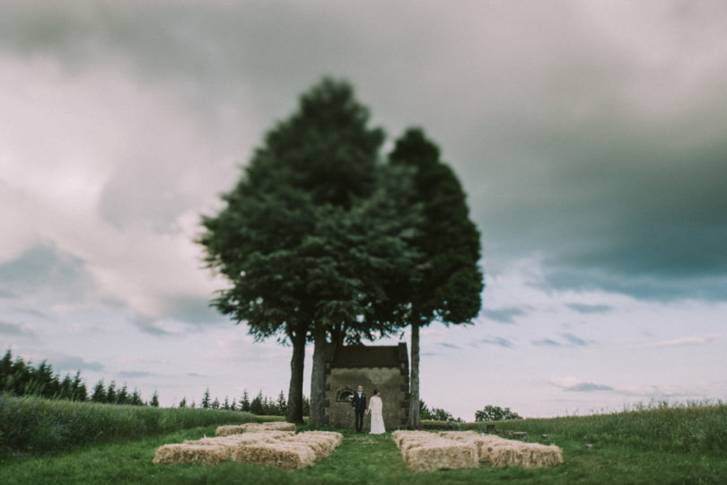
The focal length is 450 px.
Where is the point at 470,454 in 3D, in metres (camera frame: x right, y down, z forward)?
(2.59, 5.12, 10.76)

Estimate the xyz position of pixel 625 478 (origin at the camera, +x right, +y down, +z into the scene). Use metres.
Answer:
(5.32, 4.79, 9.08)

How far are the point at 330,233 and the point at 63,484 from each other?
1243 centimetres

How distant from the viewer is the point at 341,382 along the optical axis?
89.8 feet

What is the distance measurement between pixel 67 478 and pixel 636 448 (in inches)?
635

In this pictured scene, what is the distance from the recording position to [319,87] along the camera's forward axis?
1423cm

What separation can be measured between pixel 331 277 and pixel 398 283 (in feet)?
15.5

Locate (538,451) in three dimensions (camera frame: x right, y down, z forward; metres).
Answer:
(4.17, 4.96, 10.60)

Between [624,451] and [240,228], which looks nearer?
[624,451]

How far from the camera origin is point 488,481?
30.0 feet

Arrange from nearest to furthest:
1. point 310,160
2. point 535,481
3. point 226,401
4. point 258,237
point 535,481, point 310,160, point 258,237, point 226,401

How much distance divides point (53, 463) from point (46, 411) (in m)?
4.06

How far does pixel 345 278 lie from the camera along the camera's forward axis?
21297 millimetres

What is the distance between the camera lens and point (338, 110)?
15242mm

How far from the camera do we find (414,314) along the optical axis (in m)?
24.9

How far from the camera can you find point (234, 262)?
74.9 feet

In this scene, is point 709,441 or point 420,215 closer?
point 709,441

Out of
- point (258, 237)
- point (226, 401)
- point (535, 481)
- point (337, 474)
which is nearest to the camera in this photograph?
point (535, 481)

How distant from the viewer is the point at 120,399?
38.6m

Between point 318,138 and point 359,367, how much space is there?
16079 millimetres

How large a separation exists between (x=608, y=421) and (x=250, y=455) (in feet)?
46.6

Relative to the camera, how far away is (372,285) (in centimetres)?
2309

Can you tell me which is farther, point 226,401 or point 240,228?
point 226,401
